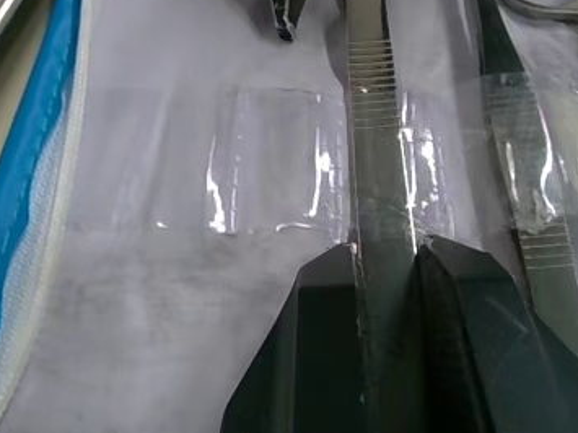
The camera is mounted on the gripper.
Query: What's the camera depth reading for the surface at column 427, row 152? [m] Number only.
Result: 0.111
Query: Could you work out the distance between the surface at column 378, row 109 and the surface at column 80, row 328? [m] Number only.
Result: 0.063
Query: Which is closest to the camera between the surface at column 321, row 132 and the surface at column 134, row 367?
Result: surface at column 134, row 367
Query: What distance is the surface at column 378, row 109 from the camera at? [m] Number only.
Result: 0.117
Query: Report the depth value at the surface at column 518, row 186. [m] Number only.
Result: 0.104
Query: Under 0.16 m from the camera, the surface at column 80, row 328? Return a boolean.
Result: True
